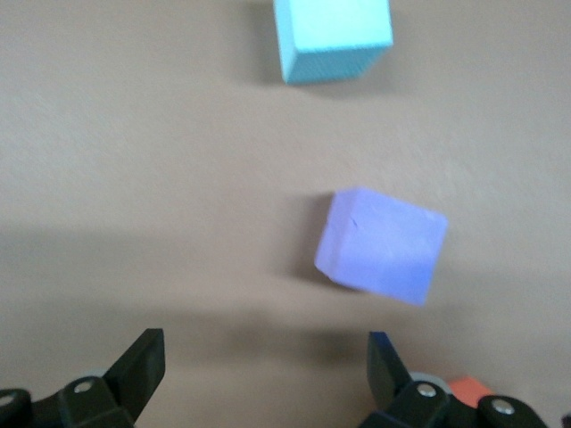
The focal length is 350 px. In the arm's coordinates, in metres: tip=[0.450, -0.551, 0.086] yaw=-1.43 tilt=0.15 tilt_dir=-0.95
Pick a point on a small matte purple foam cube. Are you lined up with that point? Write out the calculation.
Small matte purple foam cube: at (381, 241)
Spot straight below the gripper: (257, 300)
Offset right in the picture ≈ 0.074 m
Offset up in the picture ≈ 0.046 m
Picture right, in the arm's axes = (cos(yaw), sin(yaw)) = (cos(-1.43), sin(-1.43)) = (0.140, -0.990)
Picture up, in the arm's axes = (-sin(yaw), cos(yaw)) = (0.990, 0.140)
Move = offset right * picture right + offset up * picture up = 0.074 * (0.140, -0.990) + 0.046 * (0.990, 0.140) = (0.056, -0.067) m
New position = tip + move = (0.450, -0.551) + (0.056, -0.067) = (0.506, -0.618) m
Length of the move = sqrt(0.056^2 + (-0.067)^2) = 0.087 m
Lined up (within 0.02 m)? 0.087 >= 0.02, so no
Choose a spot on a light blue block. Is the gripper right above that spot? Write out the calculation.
Light blue block: at (332, 39)
Spot straight below the gripper: (257, 300)
Offset right in the picture ≈ 0.046 m
Offset up in the picture ≈ 0.165 m
Picture right, in the arm's axes = (cos(yaw), sin(yaw)) = (cos(-1.43), sin(-1.43)) = (0.140, -0.990)
Picture up, in the arm's axes = (-sin(yaw), cos(yaw)) = (0.990, 0.140)
Move = offset right * picture right + offset up * picture up = 0.046 * (0.140, -0.990) + 0.165 * (0.990, 0.140) = (0.170, -0.022) m
New position = tip + move = (0.450, -0.551) + (0.170, -0.022) = (0.620, -0.573) m
Length of the move = sqrt(0.170^2 + (-0.022)^2) = 0.171 m
Lined up (within 0.02 m)? 0.171 >= 0.02, so no
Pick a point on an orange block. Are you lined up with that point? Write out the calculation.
Orange block: at (467, 388)
Spot straight below the gripper: (257, 300)
Offset right in the picture ≈ 0.161 m
Offset up in the picture ≈ -0.076 m
Picture right, in the arm's axes = (cos(yaw), sin(yaw)) = (cos(-1.43), sin(-1.43)) = (0.140, -0.990)
Picture up, in the arm's axes = (-sin(yaw), cos(yaw)) = (0.990, 0.140)
Move = offset right * picture right + offset up * picture up = 0.161 * (0.140, -0.990) + (-0.076) * (0.990, 0.140) = (-0.053, -0.170) m
New position = tip + move = (0.450, -0.551) + (-0.053, -0.170) = (0.397, -0.721) m
Length of the move = sqrt((-0.053)^2 + (-0.170)^2) = 0.178 m
Lined up (within 0.02 m)? 0.178 >= 0.02, so no
